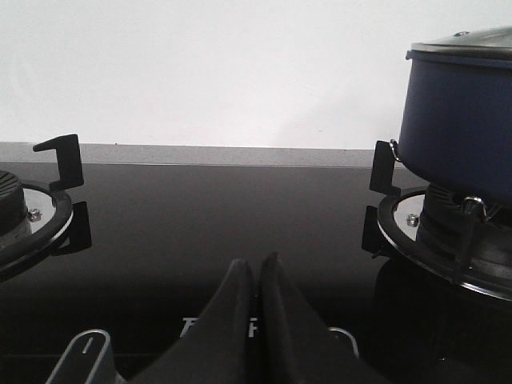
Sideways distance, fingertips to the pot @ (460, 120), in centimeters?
right 13.1
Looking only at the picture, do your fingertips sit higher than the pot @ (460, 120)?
no
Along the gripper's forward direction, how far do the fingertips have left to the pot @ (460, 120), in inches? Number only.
5.9
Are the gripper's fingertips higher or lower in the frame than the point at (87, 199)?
lower
